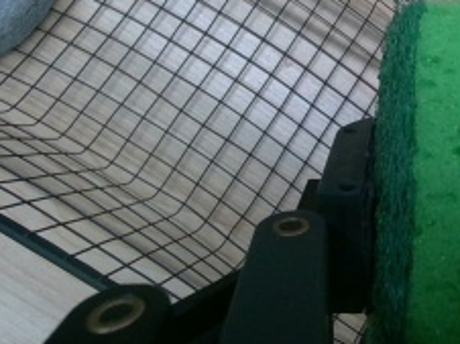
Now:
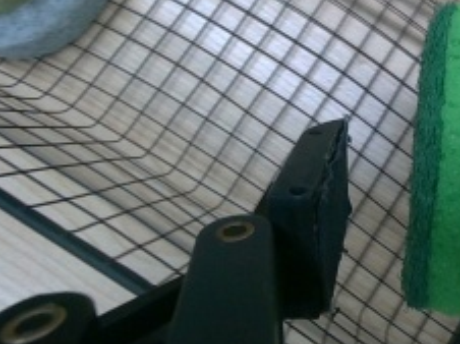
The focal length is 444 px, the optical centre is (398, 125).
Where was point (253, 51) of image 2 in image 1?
[188, 56]
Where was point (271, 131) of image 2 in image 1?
[205, 129]
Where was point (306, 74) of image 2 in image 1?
[237, 76]
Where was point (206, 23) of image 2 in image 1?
[145, 30]
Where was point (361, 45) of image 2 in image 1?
[287, 49]
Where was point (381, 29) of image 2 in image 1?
[306, 35]
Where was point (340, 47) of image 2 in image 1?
[269, 52]
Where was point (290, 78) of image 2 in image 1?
[222, 80]
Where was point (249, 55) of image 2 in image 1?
[184, 59]
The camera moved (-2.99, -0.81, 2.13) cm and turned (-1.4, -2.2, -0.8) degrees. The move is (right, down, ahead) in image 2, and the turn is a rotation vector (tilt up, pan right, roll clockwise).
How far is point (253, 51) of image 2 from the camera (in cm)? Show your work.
In image 1: (188, 56)
Lens distortion: small
Corrected for the turn = (188, 56) rotated by (1.4, 2.2, 0.8) degrees = (209, 43)
Disparity in x = 209 - 253 = -44 px
Pixels from centre = 209 - 398 = -189 px
Depth = (focal length · move right - pixels from centre · move ahead) / disparity = (444 · (-2.99) - (-189) · 2.13) / (-44) = (-1327.56 - (-402.57)) / (-44) = -924.99 / (-44) = 21.0 cm
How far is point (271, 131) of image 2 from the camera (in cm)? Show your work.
In image 1: (205, 129)
Lens distortion: small
Corrected for the turn = (205, 129) rotated by (1.4, 2.2, 0.8) degrees = (225, 116)
Disparity in x = 225 - 271 = -46 px
Pixels from centre = 225 - 398 = -173 px
Depth = (focal length · move right - pixels from centre · move ahead) / disparity = (444 · (-2.99) - (-173) · 2.13) / (-46) = (-1327.56 - (-368.49)) / (-46) = -959.07 / (-46) = 20.8 cm
